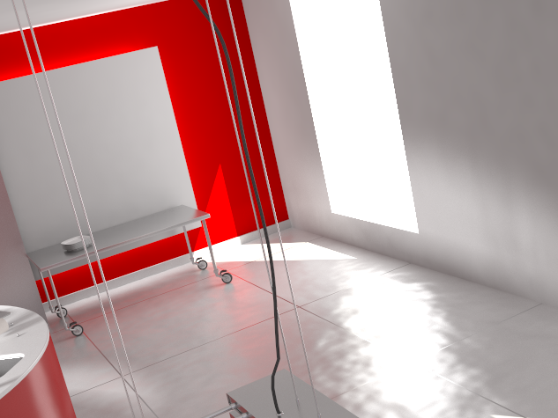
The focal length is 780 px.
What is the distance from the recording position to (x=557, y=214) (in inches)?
196

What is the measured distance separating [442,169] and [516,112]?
0.95 meters

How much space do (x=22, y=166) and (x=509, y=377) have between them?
459 cm

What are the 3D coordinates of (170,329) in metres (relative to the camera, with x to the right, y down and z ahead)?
(-0.89, 0.99, 6.34)

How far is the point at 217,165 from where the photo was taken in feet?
26.7

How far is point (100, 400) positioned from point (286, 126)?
369 centimetres

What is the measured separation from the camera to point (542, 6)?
4608 mm

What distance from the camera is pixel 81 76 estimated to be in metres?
7.12

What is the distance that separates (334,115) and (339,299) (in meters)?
2.11

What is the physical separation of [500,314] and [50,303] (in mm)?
4030

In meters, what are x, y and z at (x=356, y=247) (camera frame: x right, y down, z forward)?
(0.73, 0.37, 7.41)

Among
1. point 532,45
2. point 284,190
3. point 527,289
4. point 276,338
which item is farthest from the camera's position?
point 284,190

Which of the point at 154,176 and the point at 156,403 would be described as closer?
the point at 156,403

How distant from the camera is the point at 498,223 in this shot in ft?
18.1

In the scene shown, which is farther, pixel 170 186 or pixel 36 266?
pixel 170 186

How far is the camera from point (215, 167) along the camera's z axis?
813cm

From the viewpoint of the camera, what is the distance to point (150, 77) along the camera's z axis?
24.3ft

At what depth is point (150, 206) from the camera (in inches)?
297

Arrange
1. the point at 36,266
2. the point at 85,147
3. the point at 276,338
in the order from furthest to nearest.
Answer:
the point at 85,147 → the point at 36,266 → the point at 276,338

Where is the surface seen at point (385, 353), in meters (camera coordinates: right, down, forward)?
(0.70, 0.95, 5.10)

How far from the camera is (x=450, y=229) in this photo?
6.02 meters

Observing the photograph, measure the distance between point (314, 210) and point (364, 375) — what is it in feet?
10.8
